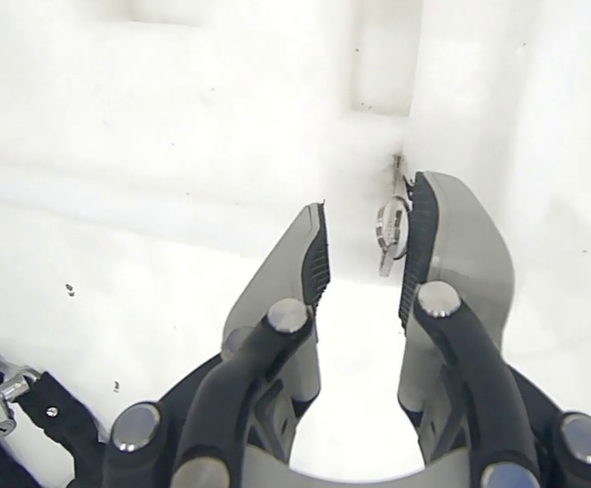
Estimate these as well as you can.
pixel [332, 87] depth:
13.7 centimetres
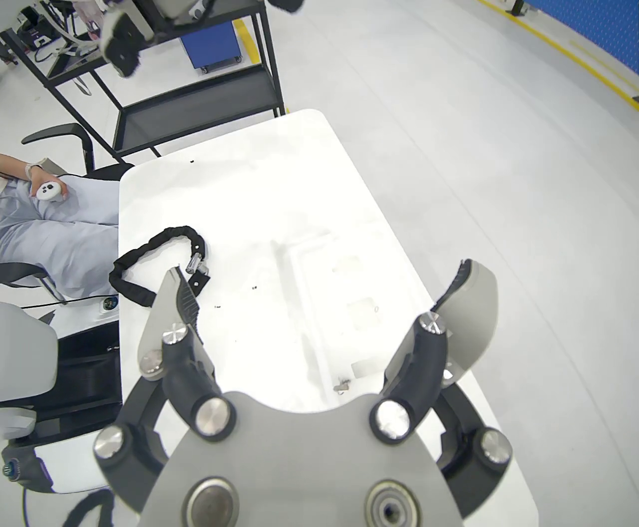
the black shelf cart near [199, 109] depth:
103.4 centimetres
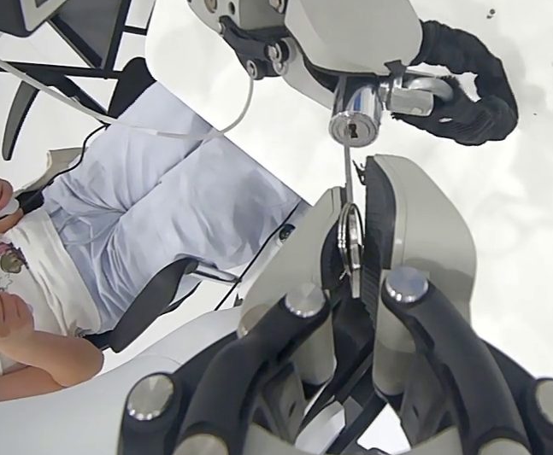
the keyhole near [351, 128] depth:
14.8 centimetres
